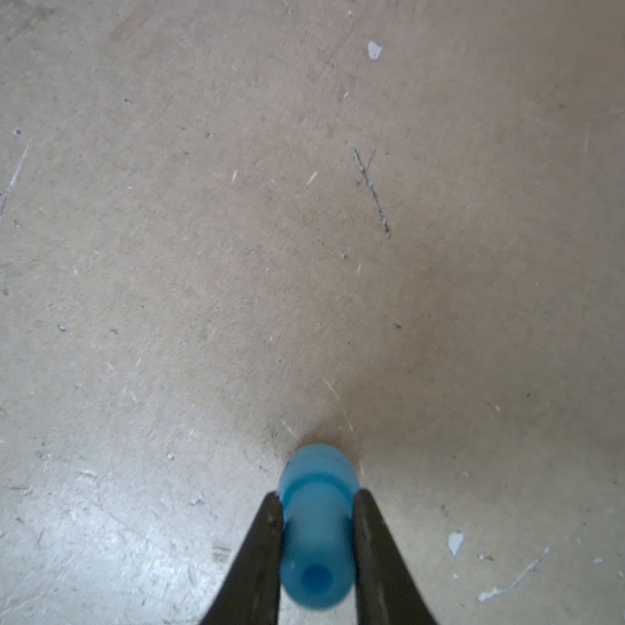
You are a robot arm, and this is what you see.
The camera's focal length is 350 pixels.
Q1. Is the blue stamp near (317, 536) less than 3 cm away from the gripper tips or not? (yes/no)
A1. yes

